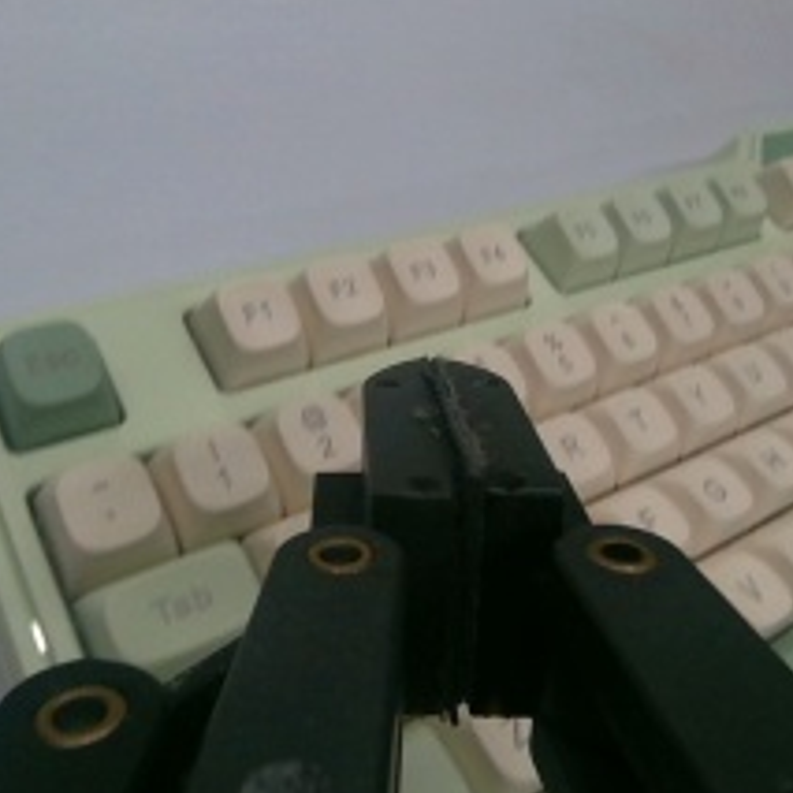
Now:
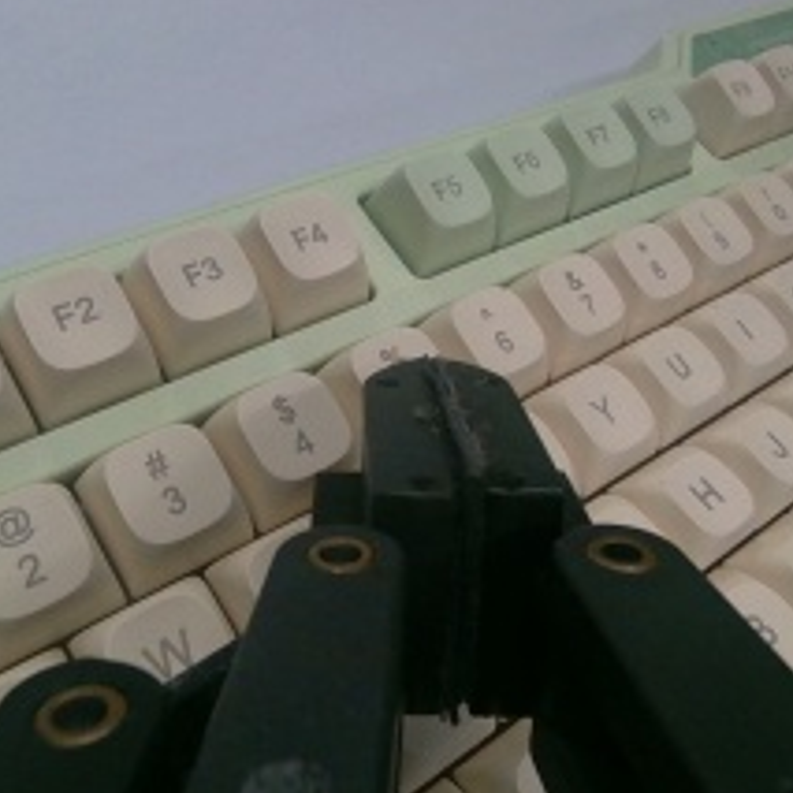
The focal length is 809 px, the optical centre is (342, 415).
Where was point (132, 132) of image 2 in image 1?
[319, 177]
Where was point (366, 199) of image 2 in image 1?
[523, 234]
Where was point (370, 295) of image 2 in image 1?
[526, 303]
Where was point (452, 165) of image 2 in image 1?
[589, 214]
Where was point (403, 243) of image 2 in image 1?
[551, 268]
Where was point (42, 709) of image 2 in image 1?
on the gripper
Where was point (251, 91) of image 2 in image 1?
[407, 153]
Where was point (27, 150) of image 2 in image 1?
[243, 184]
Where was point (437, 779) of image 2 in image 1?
hidden
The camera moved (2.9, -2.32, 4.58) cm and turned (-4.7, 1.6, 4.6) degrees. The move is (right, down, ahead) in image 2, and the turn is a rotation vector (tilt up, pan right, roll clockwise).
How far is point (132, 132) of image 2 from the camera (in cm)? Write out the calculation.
Match in image 1: (319, 177)
Lens distortion: small
Corrected for the turn = (319, 177) rotated by (4.7, -1.6, -4.6) degrees = (273, 106)
Shift in x = 273 - 132 = 141 px
Pixels from centre = 273 - 342 = -69 px
Depth = (focal length · move right - pixels from centre · move ahead) / shift = (809 · 2.9 - (-69) · 4.58) / 141 = (2346.1 - (-316.02)) / 141 = 2662.12 / 141 = 18.9 cm
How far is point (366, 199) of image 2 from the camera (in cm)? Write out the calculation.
Match in image 1: (523, 234)
Lens distortion: small
Corrected for the turn = (523, 234) rotated by (4.7, -1.6, -4.6) degrees = (485, 151)
Shift in x = 485 - 366 = 119 px
Pixels from centre = 485 - 342 = 143 px
Depth = (focal length · move right - pixels from centre · move ahead) / shift = (809 · 2.9 - 143 · 4.58) / 119 = (2346.1 - 654.94) / 119 = 1691.16 / 119 = 14.2 cm
